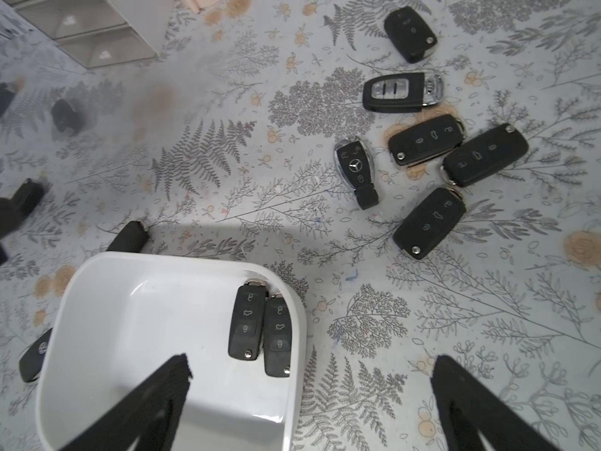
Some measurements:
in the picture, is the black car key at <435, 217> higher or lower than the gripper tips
higher
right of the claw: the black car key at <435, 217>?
yes
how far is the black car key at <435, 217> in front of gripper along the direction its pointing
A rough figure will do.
14 centimeters
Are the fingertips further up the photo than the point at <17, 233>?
no
